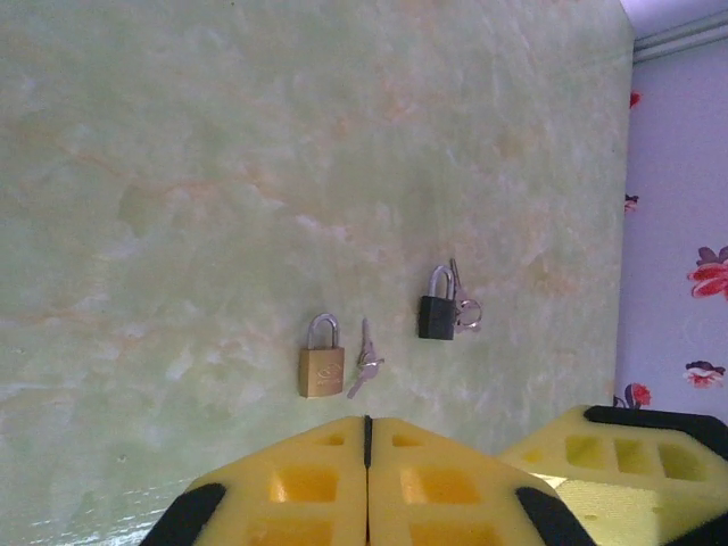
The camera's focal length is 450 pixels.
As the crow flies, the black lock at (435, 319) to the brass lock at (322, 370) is 10 cm.
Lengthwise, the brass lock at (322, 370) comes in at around 4 cm.
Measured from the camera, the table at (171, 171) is 18 cm away.
